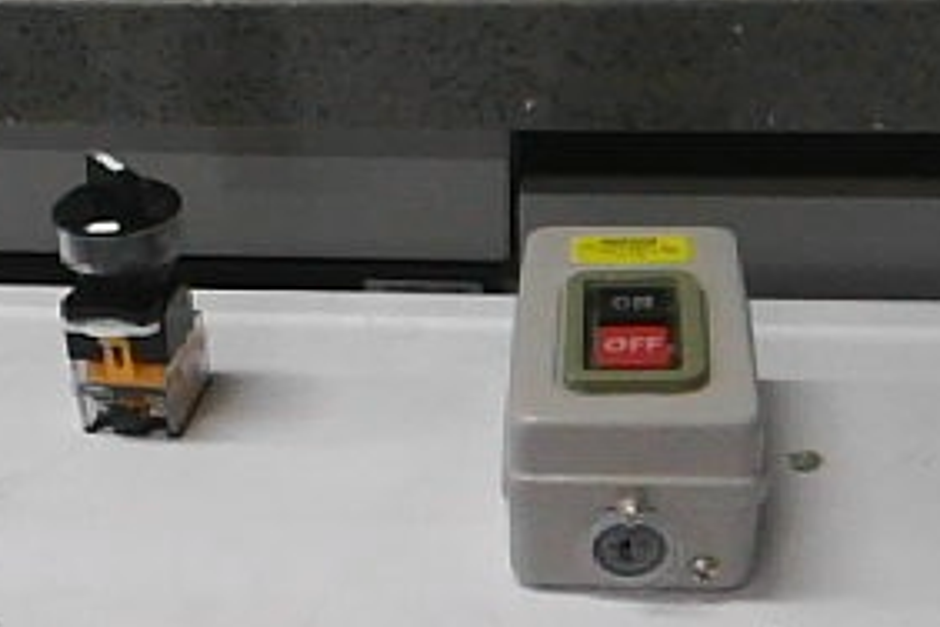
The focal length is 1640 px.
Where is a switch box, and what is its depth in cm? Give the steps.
Position in the image: (631, 421)
Opposite edges: (508, 408), (758, 408)
Size in pixels = 758 - 508 = 250 px
Real size ~ 5.5 cm
Depth = focal length * real size / size in pixels = 1640 * 5.5 / 250 = 36.1 cm
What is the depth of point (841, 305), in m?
0.499
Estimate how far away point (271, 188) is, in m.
0.524
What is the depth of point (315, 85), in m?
0.482
